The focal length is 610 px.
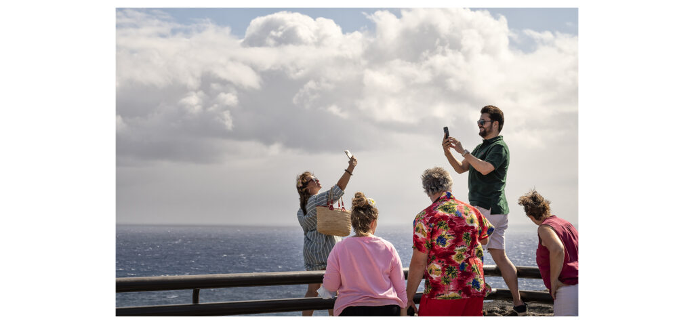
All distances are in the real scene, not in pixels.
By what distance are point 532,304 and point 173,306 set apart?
10.2ft

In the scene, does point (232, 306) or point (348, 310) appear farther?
point (232, 306)

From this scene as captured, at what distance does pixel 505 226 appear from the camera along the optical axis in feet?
16.4

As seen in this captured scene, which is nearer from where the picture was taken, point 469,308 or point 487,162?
point 469,308

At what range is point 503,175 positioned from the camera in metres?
4.99

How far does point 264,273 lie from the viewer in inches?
185

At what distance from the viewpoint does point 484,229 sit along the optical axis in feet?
13.4

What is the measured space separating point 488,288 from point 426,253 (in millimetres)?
1112

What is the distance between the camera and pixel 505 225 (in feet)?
16.4

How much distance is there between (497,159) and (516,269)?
41.3 inches

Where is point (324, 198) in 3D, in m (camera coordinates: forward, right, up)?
(5.02, -0.19, -0.30)

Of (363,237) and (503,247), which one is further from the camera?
(503,247)

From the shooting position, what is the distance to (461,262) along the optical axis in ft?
13.1

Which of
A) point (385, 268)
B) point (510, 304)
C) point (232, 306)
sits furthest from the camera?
point (510, 304)

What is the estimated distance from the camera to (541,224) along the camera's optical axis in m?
4.52

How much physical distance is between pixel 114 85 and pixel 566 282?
3813mm

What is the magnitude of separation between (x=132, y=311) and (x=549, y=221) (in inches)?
122

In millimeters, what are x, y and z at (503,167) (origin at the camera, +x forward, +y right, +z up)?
(5016, 1292, -47)

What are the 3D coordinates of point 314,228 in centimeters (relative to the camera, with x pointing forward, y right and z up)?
(529, -29, -58)

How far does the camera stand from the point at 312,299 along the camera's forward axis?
15.9 feet

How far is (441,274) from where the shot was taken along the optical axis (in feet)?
13.1

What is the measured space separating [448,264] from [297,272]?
1.31m

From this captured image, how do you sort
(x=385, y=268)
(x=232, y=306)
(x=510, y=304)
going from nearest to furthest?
(x=385, y=268) → (x=232, y=306) → (x=510, y=304)
